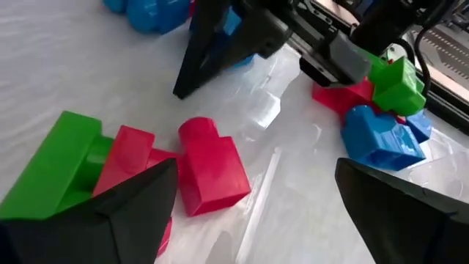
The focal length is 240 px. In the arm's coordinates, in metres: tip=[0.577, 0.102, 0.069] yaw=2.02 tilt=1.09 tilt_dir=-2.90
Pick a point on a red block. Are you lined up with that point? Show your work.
Red block: at (209, 165)
Going straight down, the gripper lands at: (229, 202)
Error right in the image ≈ -0.015 m
Error up in the image ≈ 0.017 m
Image right, in the arm's axes = (cos(yaw), sin(yaw)) = (cos(2.02), sin(2.02)) = (-0.434, 0.901)
Image up, in the arm's axes = (-sin(yaw), cos(yaw)) = (-0.901, -0.434)
Move = error right * image right + error up * image up = -0.015 * (-0.434, 0.901) + 0.017 * (-0.901, -0.434) = (-0.009, -0.021) m
Goal = tip + move = (0.577, 0.102) + (-0.009, -0.021) = (0.568, 0.081) m
Length of the move = sqrt((-0.009)^2 + (-0.021)^2) = 0.023 m
Lined up (within 0.02 m)? 0.023 >= 0.02, so no
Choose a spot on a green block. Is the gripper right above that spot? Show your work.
Green block: at (56, 165)
Going straight down, the gripper lands at: (229, 202)
Error right in the image ≈ -0.086 m
Error up in the image ≈ 0.001 m
Image right, in the arm's axes = (cos(yaw), sin(yaw)) = (cos(2.02), sin(2.02)) = (-0.434, 0.901)
Image up, in the arm's axes = (-sin(yaw), cos(yaw)) = (-0.901, -0.434)
Move = error right * image right + error up * image up = -0.086 * (-0.434, 0.901) + 0.001 * (-0.901, -0.434) = (0.036, -0.078) m
Goal = tip + move = (0.577, 0.102) + (0.036, -0.078) = (0.613, 0.024) m
Length of the move = sqrt(0.036^2 + (-0.078)^2) = 0.086 m
Lined up (within 0.02 m)? 0.086 >= 0.02, so no
